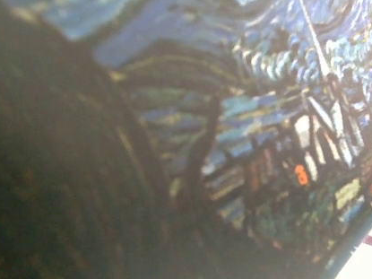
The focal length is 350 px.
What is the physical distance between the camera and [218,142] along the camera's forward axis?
60mm

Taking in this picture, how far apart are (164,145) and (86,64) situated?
16 millimetres

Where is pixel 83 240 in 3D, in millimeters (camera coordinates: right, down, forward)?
(-14, 14, 47)

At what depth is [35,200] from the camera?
0.148 ft

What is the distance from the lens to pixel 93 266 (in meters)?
0.047

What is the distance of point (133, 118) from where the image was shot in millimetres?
53

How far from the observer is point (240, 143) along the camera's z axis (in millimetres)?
62

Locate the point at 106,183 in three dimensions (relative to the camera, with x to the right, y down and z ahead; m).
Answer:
(-0.011, 0.006, 0.050)

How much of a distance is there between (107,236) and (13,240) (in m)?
0.012

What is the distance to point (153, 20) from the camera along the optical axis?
56mm

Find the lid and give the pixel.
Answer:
(277, 83)

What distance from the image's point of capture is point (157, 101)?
2.19 inches

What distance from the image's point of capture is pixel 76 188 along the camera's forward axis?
0.157 feet
